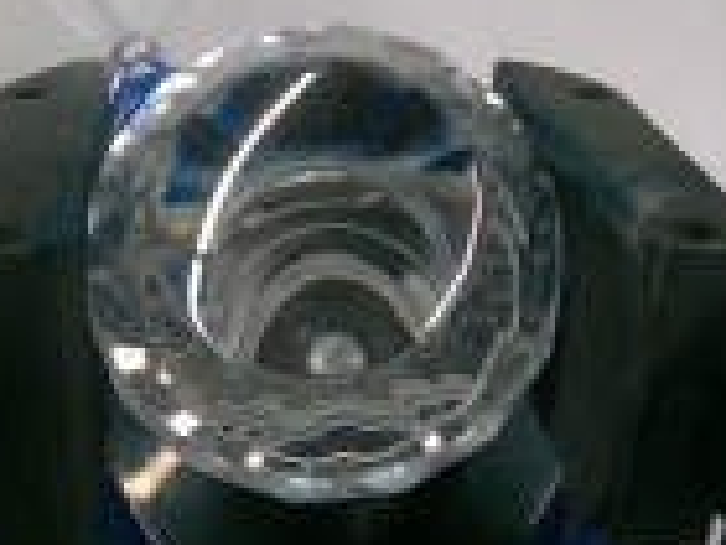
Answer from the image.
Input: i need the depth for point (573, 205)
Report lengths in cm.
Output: 9.8 cm
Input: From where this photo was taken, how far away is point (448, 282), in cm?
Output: 10.0 cm
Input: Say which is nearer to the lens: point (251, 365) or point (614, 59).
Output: point (251, 365)
